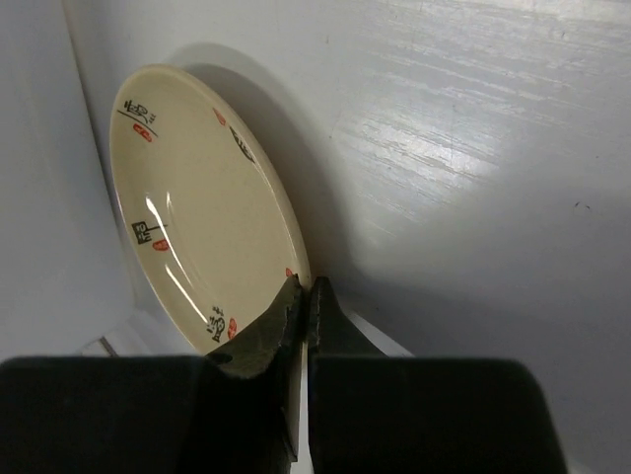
The estimated depth of pixel x=580, y=236 from the camera is 8.2 centimetres.
The nearer to the camera, of pixel x=194, y=283 and the cream plate located at x=198, y=197, is the cream plate located at x=198, y=197.
In camera coordinates, pixel x=388, y=164 has a depth of 10.8 centimetres.
Between pixel x=70, y=158 and pixel x=544, y=391, the one closer to the camera is pixel x=544, y=391.
Pixel x=225, y=267 appears at a camera distance of 19.7 centimetres.
The range from the camera to pixel x=492, y=173 is 8.9 centimetres.
The distance of the cream plate located at x=198, y=197 from pixel x=194, y=283 is about 6.1 centimetres.
